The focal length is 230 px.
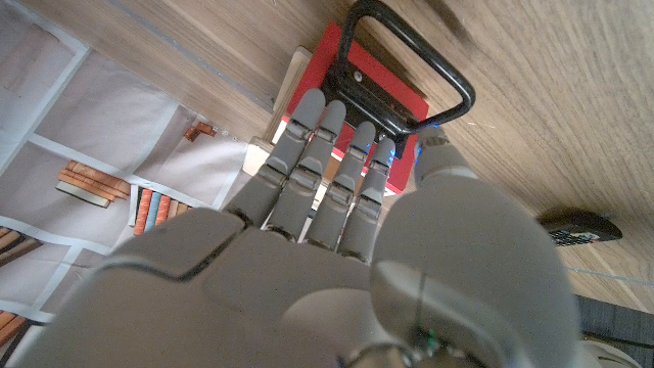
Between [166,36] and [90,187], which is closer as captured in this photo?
[166,36]

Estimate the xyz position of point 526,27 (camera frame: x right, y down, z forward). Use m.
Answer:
(0.121, -0.094, 0.140)

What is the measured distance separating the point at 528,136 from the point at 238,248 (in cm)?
26.3

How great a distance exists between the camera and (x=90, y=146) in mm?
490

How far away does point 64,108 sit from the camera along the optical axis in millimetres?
473

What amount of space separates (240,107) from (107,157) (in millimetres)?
340

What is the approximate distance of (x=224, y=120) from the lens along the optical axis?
52.8cm

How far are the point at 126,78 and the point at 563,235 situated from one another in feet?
2.779

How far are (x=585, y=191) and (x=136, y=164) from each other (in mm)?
771

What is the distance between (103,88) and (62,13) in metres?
0.134

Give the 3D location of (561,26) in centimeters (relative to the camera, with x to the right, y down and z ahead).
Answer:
(13.5, -9.0, 13.3)

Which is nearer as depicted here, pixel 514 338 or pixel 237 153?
pixel 514 338

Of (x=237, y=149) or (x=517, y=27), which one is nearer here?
(x=517, y=27)

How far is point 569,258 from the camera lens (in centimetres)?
40.1

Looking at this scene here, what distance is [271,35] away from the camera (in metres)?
0.234

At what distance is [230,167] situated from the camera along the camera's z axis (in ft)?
1.969

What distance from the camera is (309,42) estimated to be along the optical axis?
0.222 m

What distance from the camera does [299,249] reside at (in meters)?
0.068

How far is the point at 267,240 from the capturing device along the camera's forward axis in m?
0.069

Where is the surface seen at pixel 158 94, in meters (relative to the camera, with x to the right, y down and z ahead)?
(-0.407, -0.213, 0.536)

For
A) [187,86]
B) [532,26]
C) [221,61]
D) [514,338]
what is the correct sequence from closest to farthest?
[514,338] → [532,26] → [221,61] → [187,86]

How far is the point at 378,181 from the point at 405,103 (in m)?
0.091

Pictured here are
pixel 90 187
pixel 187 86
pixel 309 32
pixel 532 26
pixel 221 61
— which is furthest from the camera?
pixel 90 187
